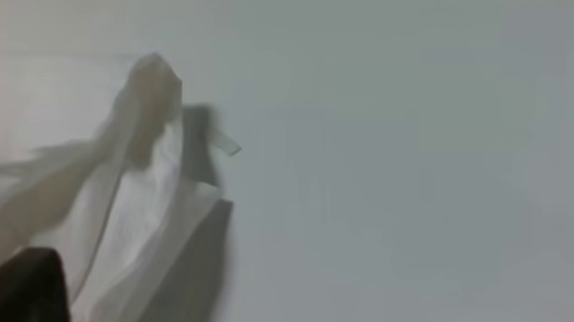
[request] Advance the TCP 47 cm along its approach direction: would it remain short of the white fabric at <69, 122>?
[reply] nope
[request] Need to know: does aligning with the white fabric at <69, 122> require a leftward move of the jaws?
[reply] yep
